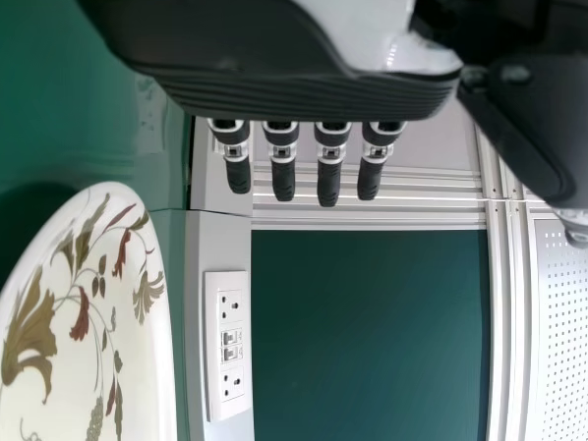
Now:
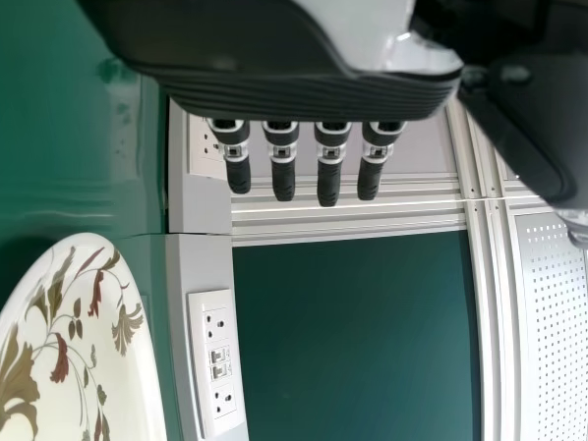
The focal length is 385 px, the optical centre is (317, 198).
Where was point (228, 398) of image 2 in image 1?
[237, 382]
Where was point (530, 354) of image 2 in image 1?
[540, 359]
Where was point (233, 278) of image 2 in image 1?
[250, 260]
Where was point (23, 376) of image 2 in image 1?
[41, 326]
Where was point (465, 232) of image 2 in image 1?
[485, 231]
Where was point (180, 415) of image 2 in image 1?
[187, 396]
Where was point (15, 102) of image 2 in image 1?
[59, 43]
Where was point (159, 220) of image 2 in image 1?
[181, 196]
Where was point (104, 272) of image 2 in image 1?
[132, 232]
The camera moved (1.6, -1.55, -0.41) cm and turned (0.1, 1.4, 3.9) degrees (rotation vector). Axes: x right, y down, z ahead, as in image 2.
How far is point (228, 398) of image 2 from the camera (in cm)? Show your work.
In image 1: (237, 382)
Lens distortion: too large to triangulate
Depth ~ 38.5 cm
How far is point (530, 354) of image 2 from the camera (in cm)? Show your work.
In image 1: (540, 359)
Lens distortion: too large to triangulate
Depth ~ 51.7 cm
